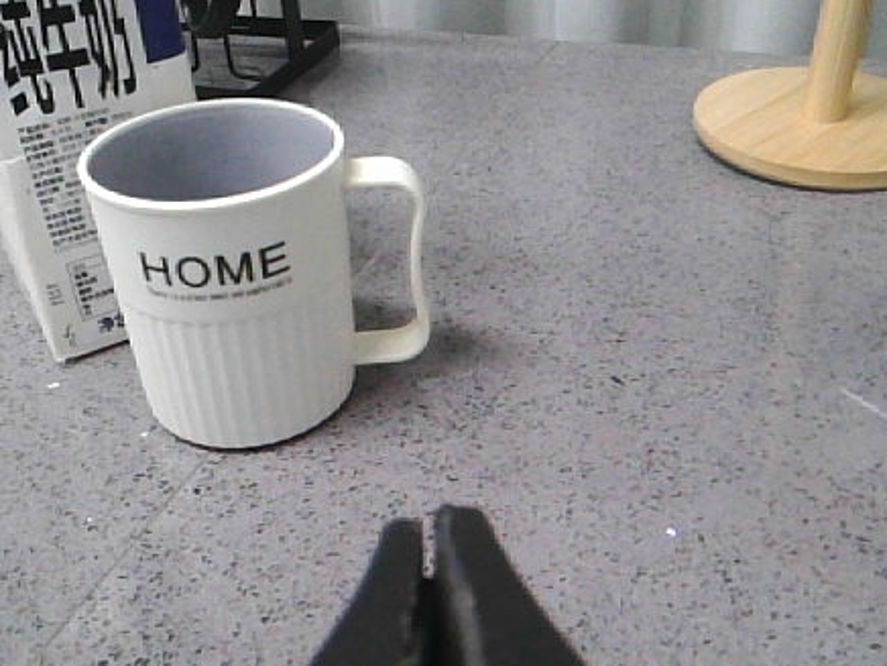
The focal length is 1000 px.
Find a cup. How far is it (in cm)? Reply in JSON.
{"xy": [200, 296], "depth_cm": 30.3}
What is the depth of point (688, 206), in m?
0.472
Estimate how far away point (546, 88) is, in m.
0.609
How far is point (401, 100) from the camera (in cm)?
60.3
